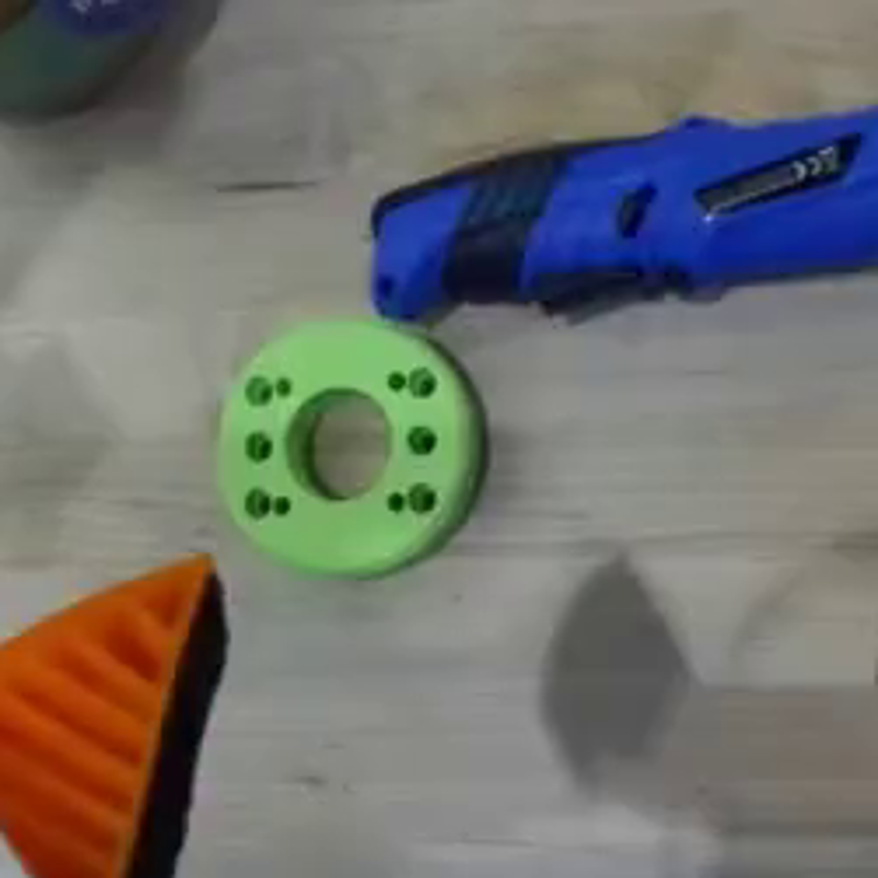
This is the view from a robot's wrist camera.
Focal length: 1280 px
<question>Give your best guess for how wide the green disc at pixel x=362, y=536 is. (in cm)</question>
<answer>9.1</answer>
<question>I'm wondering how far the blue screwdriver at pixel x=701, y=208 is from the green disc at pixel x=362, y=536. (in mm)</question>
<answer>150</answer>
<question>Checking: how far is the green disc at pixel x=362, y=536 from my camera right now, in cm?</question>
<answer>42.0</answer>
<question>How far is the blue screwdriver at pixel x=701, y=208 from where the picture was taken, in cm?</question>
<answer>38.4</answer>
